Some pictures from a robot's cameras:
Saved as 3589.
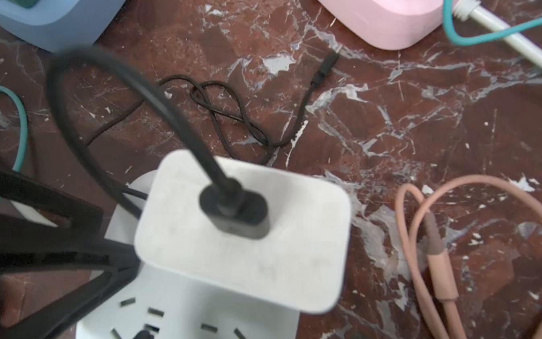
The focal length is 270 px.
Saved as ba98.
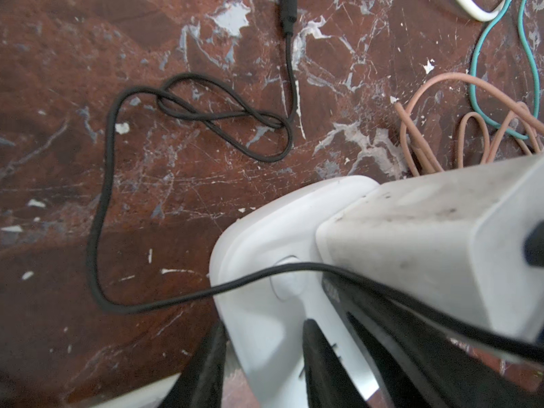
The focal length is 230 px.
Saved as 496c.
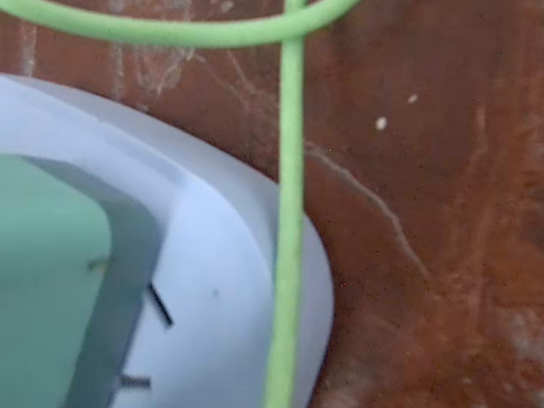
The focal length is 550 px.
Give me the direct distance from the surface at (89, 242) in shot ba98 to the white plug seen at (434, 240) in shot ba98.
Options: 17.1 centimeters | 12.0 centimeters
12.0 centimeters
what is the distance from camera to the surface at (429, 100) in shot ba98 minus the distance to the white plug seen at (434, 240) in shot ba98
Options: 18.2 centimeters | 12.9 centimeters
12.9 centimeters
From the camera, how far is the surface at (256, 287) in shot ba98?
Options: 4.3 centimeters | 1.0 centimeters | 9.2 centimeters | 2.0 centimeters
9.2 centimeters
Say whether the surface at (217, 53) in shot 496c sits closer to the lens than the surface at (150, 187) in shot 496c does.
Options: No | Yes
No
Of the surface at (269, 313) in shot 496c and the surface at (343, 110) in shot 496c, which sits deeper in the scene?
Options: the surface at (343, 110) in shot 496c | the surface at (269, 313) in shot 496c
the surface at (343, 110) in shot 496c
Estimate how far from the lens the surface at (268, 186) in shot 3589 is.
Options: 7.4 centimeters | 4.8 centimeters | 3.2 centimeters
7.4 centimeters
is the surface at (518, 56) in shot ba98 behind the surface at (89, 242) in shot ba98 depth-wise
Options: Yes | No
Yes
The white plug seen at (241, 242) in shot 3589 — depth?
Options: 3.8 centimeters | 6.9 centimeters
6.9 centimeters
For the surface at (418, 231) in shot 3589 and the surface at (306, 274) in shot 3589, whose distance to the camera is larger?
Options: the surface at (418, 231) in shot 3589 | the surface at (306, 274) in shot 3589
the surface at (418, 231) in shot 3589
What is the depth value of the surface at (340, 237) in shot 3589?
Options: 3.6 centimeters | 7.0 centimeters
7.0 centimeters
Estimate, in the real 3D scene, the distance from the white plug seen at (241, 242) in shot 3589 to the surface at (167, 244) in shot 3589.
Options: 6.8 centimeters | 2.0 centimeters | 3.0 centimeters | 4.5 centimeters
2.0 centimeters
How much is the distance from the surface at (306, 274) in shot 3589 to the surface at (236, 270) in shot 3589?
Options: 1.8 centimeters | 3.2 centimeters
1.8 centimeters
